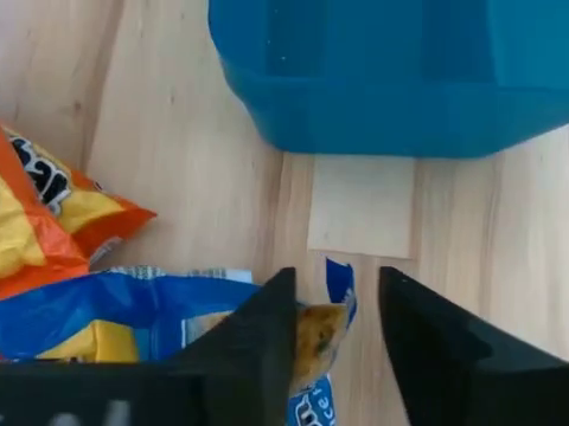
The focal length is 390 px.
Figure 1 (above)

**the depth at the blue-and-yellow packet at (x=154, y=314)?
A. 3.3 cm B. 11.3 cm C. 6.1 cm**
B

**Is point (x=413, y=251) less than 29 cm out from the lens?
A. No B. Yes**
B

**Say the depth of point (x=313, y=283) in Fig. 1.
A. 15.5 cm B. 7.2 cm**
A

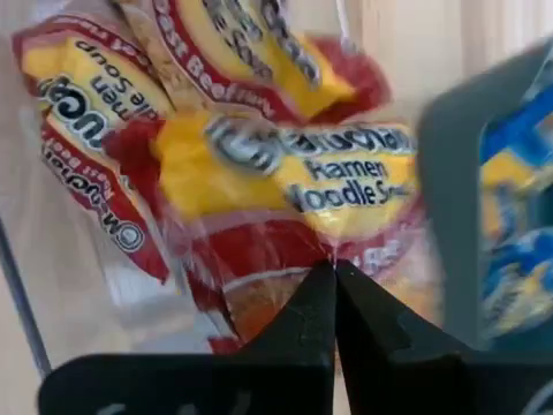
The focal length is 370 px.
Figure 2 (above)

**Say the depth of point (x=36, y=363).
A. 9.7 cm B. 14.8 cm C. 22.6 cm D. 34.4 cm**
C

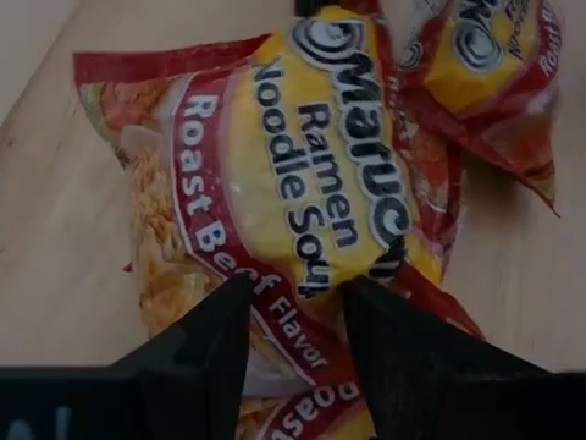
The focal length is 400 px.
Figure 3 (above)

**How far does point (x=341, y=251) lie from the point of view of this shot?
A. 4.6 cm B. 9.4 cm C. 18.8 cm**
B

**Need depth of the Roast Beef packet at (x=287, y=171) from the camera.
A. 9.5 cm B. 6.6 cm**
A

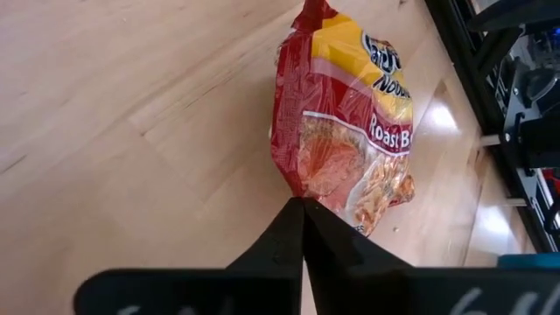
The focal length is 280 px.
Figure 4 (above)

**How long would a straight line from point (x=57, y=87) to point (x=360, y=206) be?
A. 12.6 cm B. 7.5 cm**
A

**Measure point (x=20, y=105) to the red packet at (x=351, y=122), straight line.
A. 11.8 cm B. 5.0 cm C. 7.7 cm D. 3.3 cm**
A

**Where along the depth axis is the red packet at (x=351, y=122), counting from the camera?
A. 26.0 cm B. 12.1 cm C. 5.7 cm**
B

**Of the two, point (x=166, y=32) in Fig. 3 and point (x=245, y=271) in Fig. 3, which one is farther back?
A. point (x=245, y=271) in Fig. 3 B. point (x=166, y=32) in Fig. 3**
B

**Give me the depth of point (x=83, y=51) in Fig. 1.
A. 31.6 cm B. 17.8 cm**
B

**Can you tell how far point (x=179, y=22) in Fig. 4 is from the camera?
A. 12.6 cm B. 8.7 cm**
A

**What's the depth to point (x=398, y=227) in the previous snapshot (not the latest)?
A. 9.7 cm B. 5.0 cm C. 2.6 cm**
A

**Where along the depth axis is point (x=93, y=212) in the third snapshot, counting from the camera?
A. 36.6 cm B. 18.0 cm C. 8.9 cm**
B

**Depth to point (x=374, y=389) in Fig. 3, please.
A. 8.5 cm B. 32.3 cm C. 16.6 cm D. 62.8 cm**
A

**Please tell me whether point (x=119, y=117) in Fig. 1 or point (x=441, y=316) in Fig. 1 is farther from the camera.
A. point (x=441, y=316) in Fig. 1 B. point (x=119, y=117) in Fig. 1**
B

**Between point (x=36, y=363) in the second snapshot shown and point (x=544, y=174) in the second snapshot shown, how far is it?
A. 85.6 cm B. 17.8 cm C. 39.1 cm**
C

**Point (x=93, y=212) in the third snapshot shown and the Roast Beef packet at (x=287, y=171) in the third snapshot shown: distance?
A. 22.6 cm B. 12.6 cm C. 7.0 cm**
B

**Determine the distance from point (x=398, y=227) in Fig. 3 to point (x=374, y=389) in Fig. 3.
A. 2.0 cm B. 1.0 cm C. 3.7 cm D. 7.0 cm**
C

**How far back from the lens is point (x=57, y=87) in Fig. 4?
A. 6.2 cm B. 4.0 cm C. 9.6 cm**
C

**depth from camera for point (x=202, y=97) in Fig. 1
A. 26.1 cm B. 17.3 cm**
B

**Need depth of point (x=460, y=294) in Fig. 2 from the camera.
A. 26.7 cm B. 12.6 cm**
A

